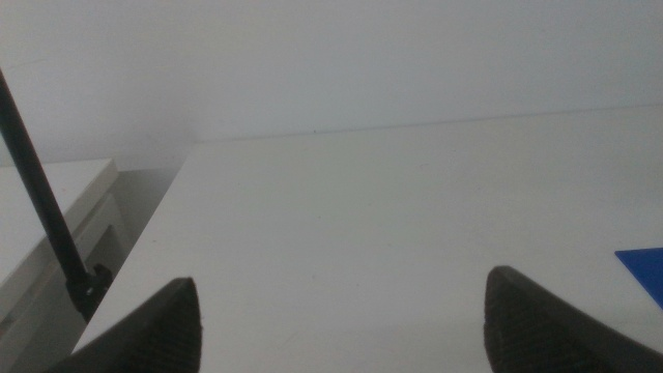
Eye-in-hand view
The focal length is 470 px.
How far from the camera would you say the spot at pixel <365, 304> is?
It's roughly 0.349 m from the lens.
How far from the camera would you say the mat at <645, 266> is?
It's roughly 0.351 m from the lens.
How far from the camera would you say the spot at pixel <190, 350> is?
It's roughly 0.109 m from the lens.
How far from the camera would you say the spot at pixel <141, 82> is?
It's roughly 0.610 m from the lens.
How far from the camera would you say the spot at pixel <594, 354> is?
It's roughly 0.076 m from the lens.
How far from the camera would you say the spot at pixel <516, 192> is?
It's roughly 0.463 m from the lens.
